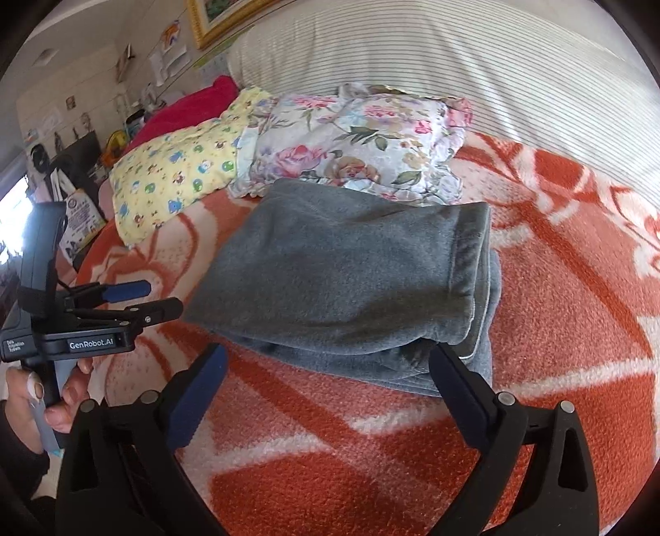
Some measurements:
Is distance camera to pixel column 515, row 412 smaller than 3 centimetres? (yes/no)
No
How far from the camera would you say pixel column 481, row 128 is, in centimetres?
About 36.7 centimetres
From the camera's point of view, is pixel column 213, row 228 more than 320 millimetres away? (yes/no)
Yes
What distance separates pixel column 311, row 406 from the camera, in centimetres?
About 20.1 centimetres
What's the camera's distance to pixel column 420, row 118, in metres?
About 0.364 metres
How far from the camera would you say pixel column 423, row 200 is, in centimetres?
About 35.0 centimetres
